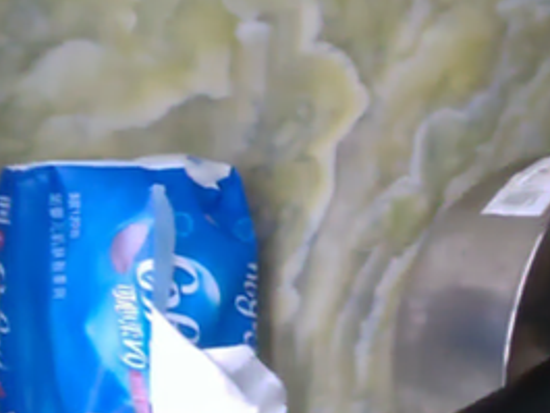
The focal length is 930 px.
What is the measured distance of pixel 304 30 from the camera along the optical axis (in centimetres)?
47.3

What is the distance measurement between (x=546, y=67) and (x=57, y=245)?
0.306 m

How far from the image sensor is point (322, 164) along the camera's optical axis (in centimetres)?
47.5

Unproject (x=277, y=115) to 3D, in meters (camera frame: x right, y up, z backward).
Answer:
(0.001, 0.044, -0.465)

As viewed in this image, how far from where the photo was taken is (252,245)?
0.424 metres

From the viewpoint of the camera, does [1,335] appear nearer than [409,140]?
Yes

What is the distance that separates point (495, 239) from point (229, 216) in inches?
4.63

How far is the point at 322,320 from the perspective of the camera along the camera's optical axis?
473 mm

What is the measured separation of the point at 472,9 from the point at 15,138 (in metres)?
0.253

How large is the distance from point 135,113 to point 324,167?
3.84 inches

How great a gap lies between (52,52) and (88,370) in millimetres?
136

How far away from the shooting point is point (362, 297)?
48.4cm

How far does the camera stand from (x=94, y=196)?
385mm

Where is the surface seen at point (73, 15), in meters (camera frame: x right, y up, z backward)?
(-0.085, 0.081, -0.425)

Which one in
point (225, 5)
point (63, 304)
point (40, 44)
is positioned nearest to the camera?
point (63, 304)

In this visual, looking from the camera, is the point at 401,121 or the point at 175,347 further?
the point at 401,121

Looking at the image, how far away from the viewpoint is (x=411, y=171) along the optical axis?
49.9 centimetres

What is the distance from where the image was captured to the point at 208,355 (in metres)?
0.389

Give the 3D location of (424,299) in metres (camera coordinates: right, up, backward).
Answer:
(0.071, -0.044, -0.440)

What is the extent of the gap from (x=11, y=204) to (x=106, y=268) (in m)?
0.043

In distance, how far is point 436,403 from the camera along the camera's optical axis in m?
0.416

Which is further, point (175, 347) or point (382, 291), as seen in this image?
point (382, 291)

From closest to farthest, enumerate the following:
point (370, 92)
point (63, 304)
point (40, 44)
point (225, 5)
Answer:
point (63, 304) → point (40, 44) → point (225, 5) → point (370, 92)
